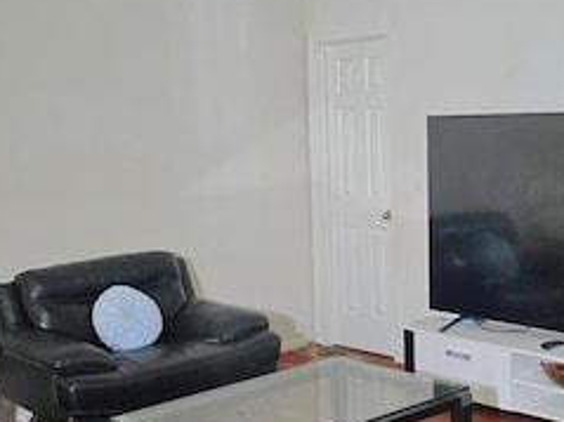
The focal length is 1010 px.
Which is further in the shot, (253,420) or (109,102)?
(109,102)

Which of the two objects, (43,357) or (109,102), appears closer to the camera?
(43,357)

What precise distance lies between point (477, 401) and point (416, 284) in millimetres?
975

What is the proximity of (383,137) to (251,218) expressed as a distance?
926mm

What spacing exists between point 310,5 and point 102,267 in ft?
7.27

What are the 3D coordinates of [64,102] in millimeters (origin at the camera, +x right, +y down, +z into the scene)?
(-1136, -568, 5208)

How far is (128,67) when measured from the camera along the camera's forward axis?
17.9ft

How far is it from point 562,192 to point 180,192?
2.13 meters

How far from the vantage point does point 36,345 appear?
14.9 feet

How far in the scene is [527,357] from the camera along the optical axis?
15.9 ft

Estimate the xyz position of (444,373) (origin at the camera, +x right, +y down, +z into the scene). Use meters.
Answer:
(0.82, 0.82, 5.12)

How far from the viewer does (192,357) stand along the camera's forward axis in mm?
4576

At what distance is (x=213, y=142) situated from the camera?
587 cm

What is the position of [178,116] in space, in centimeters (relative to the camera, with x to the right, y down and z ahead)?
(-59, -54, 569)

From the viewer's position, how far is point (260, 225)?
615cm

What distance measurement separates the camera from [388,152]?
5.91 m

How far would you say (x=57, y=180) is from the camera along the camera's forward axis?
5.21 m

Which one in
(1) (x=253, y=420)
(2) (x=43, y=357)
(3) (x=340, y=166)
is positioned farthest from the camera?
(3) (x=340, y=166)

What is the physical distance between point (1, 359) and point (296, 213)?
226cm

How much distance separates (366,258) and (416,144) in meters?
0.81

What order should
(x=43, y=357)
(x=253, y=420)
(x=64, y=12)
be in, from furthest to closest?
(x=64, y=12) > (x=43, y=357) > (x=253, y=420)

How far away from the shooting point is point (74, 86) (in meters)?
5.24

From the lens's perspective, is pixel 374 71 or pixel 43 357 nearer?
pixel 43 357
